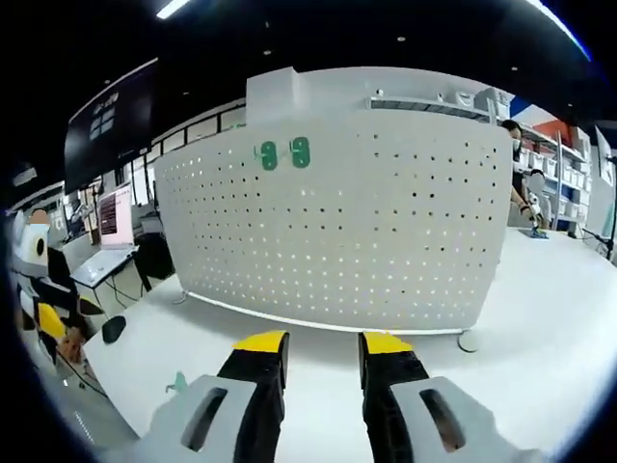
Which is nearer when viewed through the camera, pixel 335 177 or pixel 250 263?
pixel 335 177

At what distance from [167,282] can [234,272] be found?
1.244ft

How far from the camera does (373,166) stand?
0.826 feet

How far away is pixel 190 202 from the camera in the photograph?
1.157 feet

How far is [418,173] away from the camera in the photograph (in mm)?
239

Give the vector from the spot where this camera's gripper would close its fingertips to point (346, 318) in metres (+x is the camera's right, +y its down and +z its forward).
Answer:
(0.035, 0.093, 0.222)

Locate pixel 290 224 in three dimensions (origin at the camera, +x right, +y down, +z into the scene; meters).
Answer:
(-0.046, -0.020, 0.311)

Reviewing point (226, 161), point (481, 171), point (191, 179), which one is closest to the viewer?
point (481, 171)

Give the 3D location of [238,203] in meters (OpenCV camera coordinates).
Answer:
(-0.139, -0.058, 0.322)

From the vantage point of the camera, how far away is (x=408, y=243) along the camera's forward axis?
10.82 inches

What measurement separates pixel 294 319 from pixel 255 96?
301.8 cm

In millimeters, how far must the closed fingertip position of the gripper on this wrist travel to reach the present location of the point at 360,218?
179

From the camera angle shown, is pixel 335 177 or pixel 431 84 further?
pixel 431 84

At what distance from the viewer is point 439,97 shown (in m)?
1.574

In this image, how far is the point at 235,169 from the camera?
302 millimetres

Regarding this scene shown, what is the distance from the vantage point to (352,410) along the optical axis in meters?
0.201

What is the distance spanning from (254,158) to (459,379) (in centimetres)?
48.1

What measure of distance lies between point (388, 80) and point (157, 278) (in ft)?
12.985

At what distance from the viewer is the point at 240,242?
34.9cm

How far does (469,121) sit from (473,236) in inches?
6.71

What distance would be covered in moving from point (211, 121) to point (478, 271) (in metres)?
4.642

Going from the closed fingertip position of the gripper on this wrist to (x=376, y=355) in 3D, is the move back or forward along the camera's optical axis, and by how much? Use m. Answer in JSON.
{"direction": "back", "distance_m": 0.048}

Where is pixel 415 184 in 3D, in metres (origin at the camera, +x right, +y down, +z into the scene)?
(0.127, -0.070, 0.245)

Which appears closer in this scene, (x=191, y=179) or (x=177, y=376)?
(x=177, y=376)

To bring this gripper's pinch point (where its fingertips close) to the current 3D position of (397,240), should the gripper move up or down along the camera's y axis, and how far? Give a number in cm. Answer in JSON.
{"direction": "up", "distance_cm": 5.0}

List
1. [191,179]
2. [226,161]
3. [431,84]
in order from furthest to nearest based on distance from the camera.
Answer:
[431,84] → [191,179] → [226,161]

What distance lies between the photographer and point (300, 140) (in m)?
0.261
